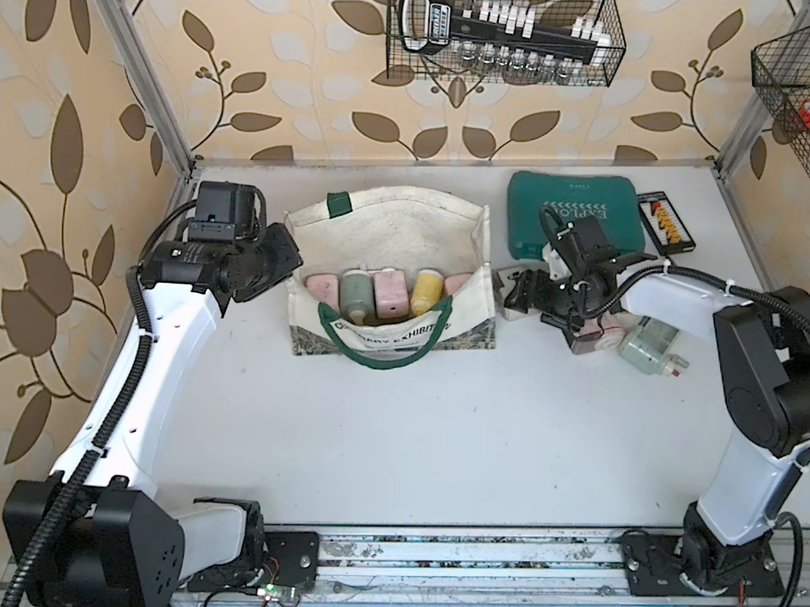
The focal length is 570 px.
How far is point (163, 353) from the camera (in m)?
0.472
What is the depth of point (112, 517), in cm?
38.3
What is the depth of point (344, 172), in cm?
120.6
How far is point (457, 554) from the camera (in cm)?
76.2
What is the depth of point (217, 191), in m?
0.598
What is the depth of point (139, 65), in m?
1.042
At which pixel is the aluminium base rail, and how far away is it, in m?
(383, 564), 0.763 m
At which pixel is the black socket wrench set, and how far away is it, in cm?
(478, 35), 86.5 cm
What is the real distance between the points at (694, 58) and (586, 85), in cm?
30.5
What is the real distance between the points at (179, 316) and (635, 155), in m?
1.026
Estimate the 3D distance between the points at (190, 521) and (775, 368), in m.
0.557
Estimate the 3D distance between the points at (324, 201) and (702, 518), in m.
0.638
